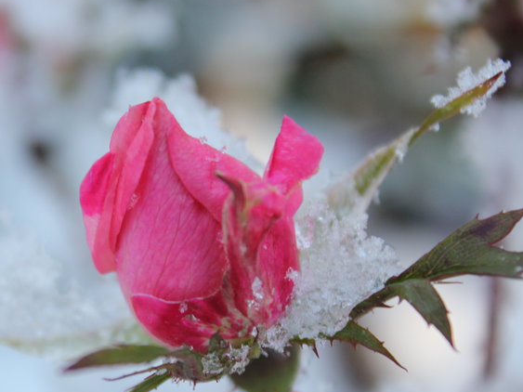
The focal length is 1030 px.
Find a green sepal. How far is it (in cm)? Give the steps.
Position in the image: (121, 356)
Endpoints: (63, 370), (173, 352)
Size in the image = √((173 − 63)² + (370 − 352)²) = 111 px
Actual size ≈ 1.3 cm
Depth = focal length × actual size / size in the image = 1030 × 1.3 / 111 = 12.1 cm
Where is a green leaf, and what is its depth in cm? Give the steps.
Position in the image: (394, 152)
Endpoints: (333, 206), (500, 72)
Size in the image = √((500 − 333)² + (206 − 72)²) = 214 px
Actual size ≈ 2.6 cm
Depth = focal length × actual size / size in the image = 1030 × 2.6 / 214 = 12.5 cm
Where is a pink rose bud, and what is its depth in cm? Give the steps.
Position in the image: (196, 227)
Endpoints: (111, 139), (280, 316)
Size in the image = √((280 − 111)² + (316 − 139)²) = 245 px
Actual size ≈ 2.7 cm
Depth = focal length × actual size / size in the image = 1030 × 2.7 / 245 = 11.4 cm
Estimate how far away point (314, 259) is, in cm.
12.1
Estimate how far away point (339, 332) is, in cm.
11.4
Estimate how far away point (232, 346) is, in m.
0.117
